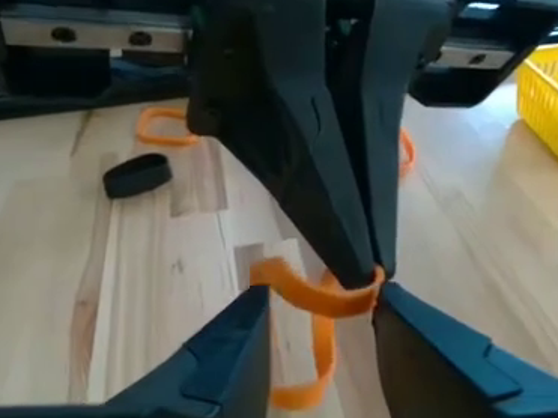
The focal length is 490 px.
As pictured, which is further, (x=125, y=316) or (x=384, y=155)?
(x=125, y=316)

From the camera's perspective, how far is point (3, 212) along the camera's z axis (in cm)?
37.5

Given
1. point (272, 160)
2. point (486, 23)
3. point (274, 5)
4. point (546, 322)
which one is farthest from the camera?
point (546, 322)

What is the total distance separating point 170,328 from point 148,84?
11.19 inches

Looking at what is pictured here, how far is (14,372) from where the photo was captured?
27.1 centimetres

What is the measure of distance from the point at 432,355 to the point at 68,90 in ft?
0.458

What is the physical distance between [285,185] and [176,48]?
0.052 meters

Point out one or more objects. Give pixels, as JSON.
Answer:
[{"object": "band", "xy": [318, 293]}]

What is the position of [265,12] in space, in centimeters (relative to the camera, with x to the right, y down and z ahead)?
(-0.3, -4.9, 12.3)

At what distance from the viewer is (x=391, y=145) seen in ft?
0.440

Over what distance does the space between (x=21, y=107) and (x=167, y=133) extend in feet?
0.516

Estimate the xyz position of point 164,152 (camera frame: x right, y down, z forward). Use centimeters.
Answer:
(-9.9, -4.9, 42.7)

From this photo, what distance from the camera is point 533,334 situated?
10.74 inches

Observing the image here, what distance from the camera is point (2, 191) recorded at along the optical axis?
0.395 metres

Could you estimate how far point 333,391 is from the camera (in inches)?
9.99

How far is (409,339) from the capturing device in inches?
3.18

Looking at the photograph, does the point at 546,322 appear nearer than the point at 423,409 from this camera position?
No

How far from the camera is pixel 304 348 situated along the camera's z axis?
0.898 ft
